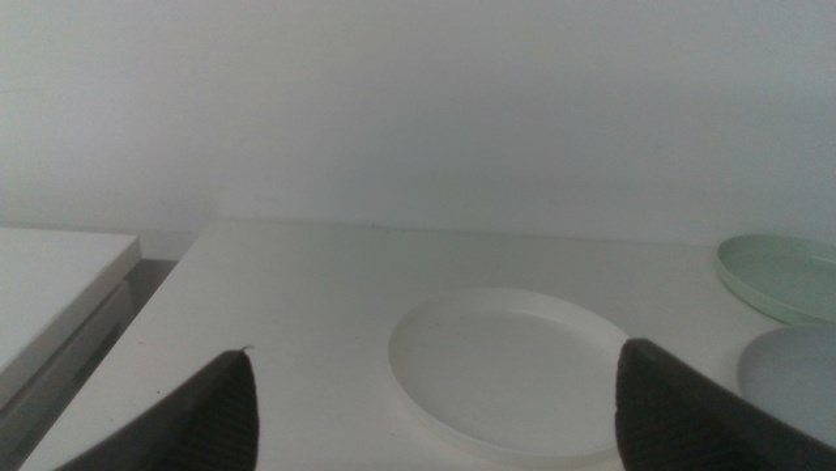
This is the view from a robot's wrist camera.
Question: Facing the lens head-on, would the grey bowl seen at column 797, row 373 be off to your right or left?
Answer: Left

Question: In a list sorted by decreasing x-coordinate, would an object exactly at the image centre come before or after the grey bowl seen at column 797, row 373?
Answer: After

